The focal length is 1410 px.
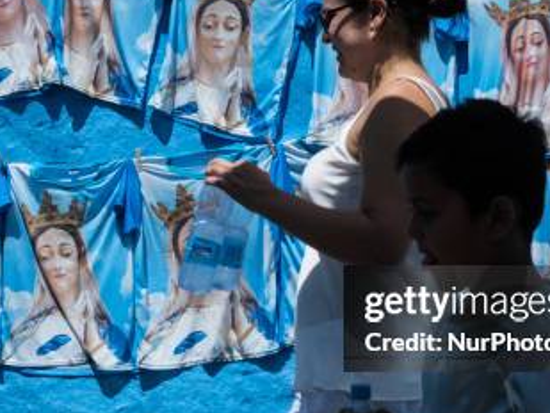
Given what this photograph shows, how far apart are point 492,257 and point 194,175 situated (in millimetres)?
2850

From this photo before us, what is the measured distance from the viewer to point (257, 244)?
16.5ft

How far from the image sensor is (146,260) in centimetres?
504

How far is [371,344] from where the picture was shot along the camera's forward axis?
2797mm

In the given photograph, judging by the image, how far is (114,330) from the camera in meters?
5.02

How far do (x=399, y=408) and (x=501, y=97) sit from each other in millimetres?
2374

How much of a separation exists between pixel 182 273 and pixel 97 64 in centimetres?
167

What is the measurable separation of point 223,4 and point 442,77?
824 millimetres

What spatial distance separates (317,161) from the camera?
3.00 metres

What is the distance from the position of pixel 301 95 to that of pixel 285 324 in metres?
0.83

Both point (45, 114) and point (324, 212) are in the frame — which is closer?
point (324, 212)

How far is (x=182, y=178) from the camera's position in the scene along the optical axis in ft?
16.5

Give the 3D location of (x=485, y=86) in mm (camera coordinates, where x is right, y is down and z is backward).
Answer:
(751, -430, -5053)

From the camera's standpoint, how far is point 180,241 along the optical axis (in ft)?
16.6

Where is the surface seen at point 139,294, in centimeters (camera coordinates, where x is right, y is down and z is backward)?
(-48, 32, -503)

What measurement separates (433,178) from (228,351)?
110 inches

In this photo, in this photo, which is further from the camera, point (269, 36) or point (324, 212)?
point (269, 36)

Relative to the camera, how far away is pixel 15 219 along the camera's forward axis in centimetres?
504

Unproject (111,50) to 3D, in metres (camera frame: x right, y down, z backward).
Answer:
(-0.58, -0.56, -5.01)

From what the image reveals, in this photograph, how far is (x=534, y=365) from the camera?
211 centimetres

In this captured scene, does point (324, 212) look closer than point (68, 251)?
Yes
